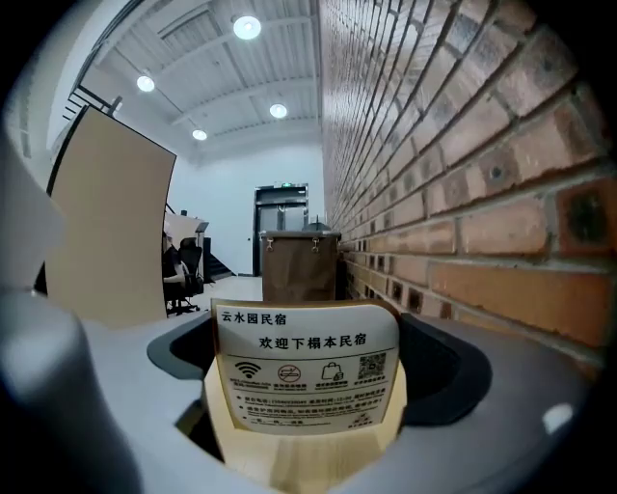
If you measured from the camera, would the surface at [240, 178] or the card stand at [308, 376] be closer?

The card stand at [308, 376]

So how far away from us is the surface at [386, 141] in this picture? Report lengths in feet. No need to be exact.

1 ft

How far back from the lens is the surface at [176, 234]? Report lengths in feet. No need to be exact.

8 ft

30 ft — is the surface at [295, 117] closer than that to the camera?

Yes

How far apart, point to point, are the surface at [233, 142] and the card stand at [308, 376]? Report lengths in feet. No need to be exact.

21 ft

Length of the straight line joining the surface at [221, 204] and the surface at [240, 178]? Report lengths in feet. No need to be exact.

4 ft

